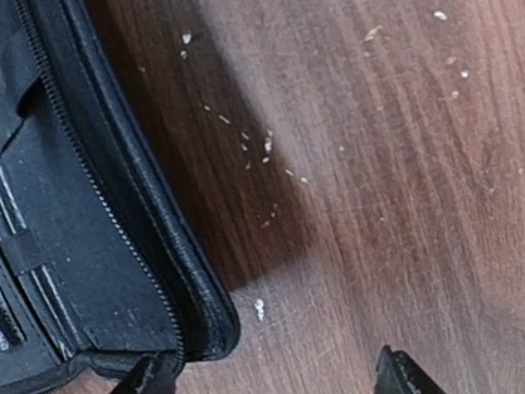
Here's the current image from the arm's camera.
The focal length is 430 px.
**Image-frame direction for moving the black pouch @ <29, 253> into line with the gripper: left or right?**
right

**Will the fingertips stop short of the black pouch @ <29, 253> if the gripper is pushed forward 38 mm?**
yes

